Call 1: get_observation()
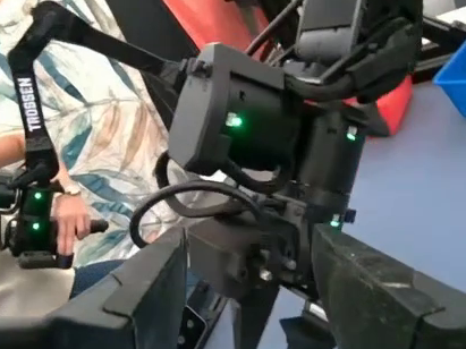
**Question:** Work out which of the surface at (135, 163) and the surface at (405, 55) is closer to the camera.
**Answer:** the surface at (405, 55)

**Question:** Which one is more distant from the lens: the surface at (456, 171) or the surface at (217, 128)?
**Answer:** the surface at (456, 171)

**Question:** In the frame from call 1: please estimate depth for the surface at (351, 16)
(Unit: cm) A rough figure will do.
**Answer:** 23 centimetres

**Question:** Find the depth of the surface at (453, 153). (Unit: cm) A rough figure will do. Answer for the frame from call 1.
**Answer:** 40 centimetres

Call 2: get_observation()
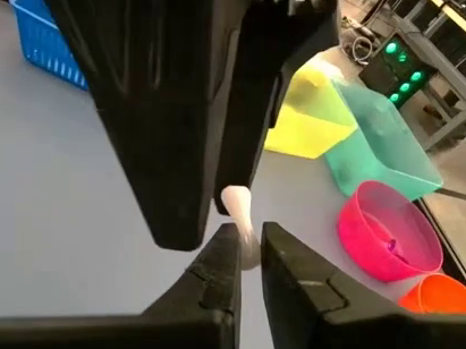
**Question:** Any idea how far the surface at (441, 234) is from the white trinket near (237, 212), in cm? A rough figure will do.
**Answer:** 48 centimetres

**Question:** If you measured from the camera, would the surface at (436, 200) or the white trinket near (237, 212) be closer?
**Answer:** the white trinket near (237, 212)

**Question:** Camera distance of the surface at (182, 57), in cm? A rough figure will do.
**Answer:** 8 centimetres

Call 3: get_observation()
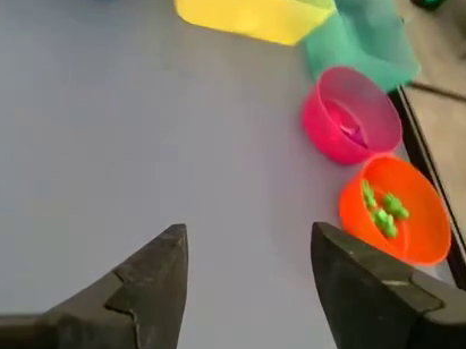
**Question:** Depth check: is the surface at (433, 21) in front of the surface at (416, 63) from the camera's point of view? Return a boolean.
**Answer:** false

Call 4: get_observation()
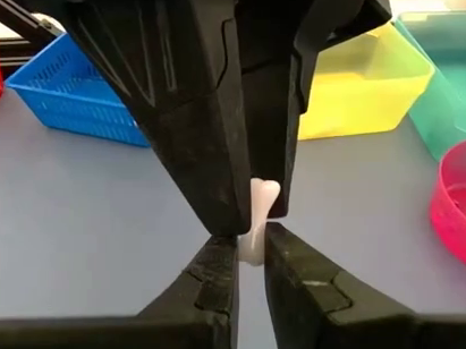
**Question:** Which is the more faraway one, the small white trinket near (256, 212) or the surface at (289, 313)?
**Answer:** the small white trinket near (256, 212)

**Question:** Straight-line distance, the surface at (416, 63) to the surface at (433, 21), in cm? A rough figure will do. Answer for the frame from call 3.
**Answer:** 310 centimetres

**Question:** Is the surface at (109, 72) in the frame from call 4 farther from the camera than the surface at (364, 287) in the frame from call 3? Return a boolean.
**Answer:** true

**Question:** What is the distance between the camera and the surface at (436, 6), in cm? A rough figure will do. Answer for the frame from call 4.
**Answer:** 59 centimetres

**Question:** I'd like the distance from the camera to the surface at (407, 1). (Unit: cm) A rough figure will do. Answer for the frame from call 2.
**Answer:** 357 centimetres

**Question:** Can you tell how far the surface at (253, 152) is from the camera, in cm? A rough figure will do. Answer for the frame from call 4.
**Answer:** 12 centimetres

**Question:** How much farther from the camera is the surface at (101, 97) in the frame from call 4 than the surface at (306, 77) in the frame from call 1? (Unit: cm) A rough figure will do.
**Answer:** 17 centimetres

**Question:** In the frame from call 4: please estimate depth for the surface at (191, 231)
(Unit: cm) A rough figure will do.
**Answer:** 29 centimetres

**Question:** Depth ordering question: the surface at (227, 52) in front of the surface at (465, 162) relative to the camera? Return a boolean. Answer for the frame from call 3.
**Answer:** true

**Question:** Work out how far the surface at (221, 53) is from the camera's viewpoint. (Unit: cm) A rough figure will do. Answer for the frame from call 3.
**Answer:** 42 centimetres

